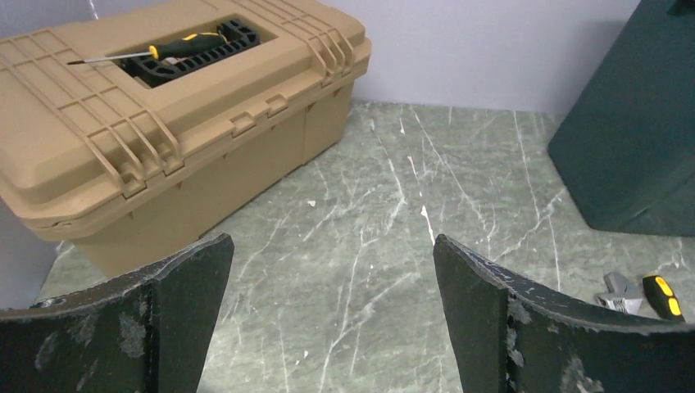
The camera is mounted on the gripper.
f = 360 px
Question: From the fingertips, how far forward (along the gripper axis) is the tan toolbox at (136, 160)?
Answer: Close to 5.1 in.

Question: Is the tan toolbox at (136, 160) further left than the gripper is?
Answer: Yes.

